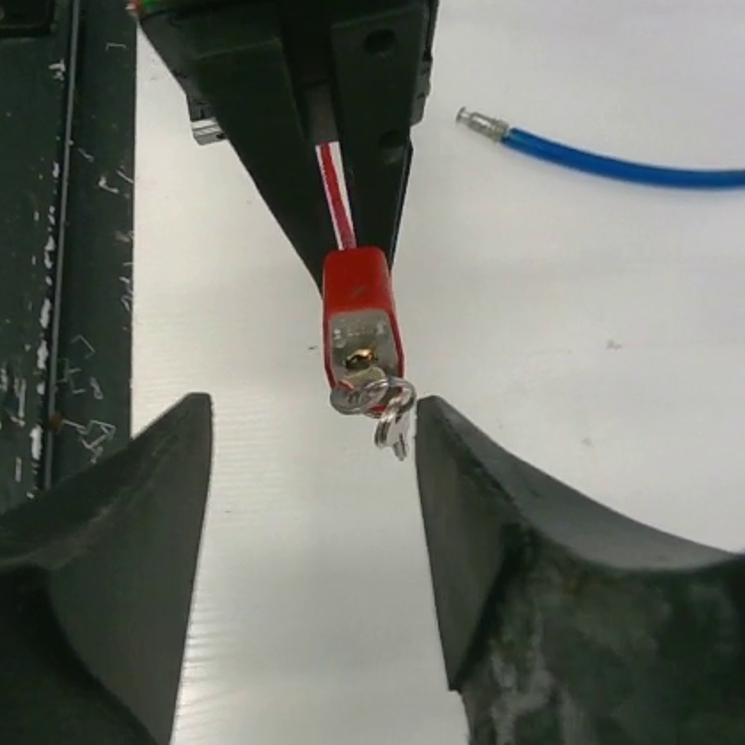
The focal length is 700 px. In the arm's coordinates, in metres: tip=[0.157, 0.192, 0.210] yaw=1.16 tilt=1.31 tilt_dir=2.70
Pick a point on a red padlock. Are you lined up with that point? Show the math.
Red padlock: pixel (359, 311)
Spot straight below the gripper: (275, 544)
Error right in the picture ≈ 0.011 m
Error up in the picture ≈ 0.027 m
Picture right, in the arm's axes = (cos(yaw), sin(yaw)) = (cos(1.16), sin(1.16)) = (0.399, 0.917)
Picture up, in the arm's axes = (-sin(yaw), cos(yaw)) = (-0.917, 0.399)
Move = error right · picture right + error up · picture up = 0.011 · (0.399, 0.917) + 0.027 · (-0.917, 0.399) = (-0.020, 0.021) m
New position = tip + move = (0.157, 0.192) + (-0.020, 0.021) = (0.137, 0.213) m
Distance to move = √((-0.020)² + 0.021²) = 0.029 m
Lined up (within 0.02 m)? 0.029 ≥ 0.02, so no
